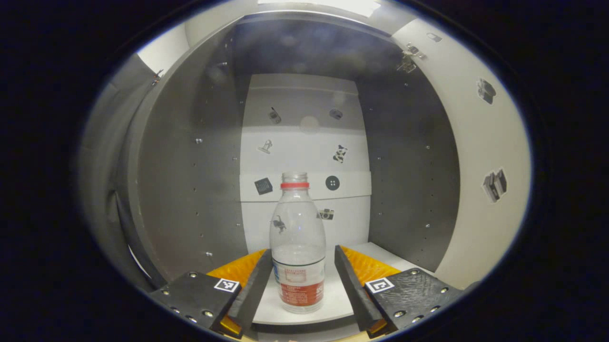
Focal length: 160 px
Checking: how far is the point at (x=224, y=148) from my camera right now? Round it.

26 cm

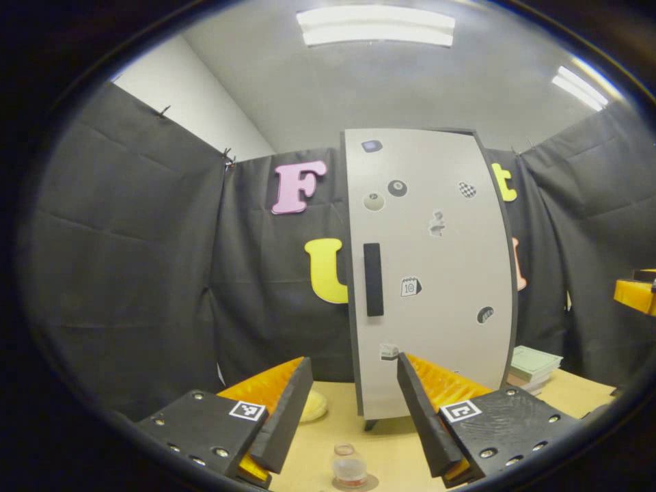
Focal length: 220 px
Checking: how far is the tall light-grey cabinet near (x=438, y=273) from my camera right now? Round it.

43 cm

